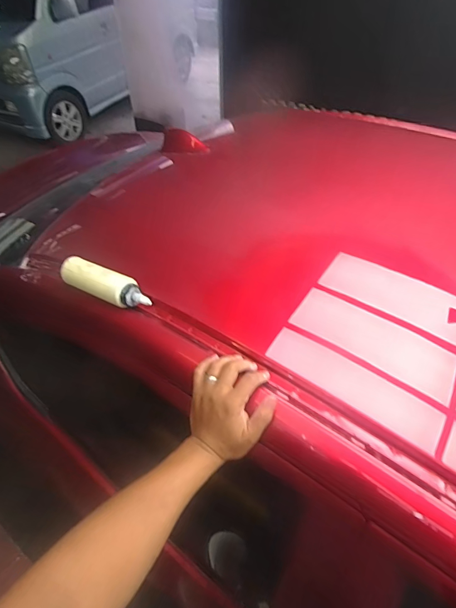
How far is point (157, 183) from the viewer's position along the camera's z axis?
1.053 metres

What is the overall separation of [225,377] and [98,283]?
29.6 centimetres

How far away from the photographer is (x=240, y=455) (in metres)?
0.499

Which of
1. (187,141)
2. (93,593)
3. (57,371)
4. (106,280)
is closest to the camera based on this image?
(93,593)

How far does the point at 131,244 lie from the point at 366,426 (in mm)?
796

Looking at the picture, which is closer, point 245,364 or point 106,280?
point 245,364

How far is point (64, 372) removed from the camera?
1613mm

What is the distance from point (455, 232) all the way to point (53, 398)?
163.7 cm

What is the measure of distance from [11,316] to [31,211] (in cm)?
42.6

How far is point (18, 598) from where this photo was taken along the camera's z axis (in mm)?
316

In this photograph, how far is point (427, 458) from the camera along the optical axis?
46.4 cm

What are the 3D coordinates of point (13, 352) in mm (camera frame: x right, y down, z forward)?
(-813, 184, 1368)

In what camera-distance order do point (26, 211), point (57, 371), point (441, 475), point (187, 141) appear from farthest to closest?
point (57, 371) > point (26, 211) > point (187, 141) > point (441, 475)

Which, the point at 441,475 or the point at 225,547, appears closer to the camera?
the point at 441,475

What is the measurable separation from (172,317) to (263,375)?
20.3 centimetres

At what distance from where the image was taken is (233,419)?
48.4 cm

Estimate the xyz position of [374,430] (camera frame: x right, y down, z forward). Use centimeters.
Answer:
(20.0, 17.3, 49.1)

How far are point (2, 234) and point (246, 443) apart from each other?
1.071 m

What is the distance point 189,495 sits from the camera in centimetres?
46.6

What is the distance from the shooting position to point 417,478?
0.460 metres

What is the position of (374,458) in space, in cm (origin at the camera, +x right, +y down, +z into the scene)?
(19.4, 20.5, 47.4)

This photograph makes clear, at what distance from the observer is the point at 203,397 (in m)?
0.516

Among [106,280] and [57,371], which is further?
[57,371]
